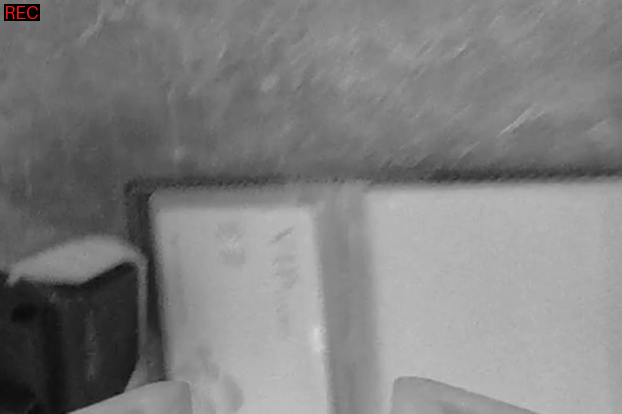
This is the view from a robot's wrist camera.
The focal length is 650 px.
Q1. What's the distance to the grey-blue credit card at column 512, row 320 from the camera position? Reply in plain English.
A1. Its depth is about 15.1 cm.

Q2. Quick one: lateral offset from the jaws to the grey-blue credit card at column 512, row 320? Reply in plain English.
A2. About 5.3 cm right.

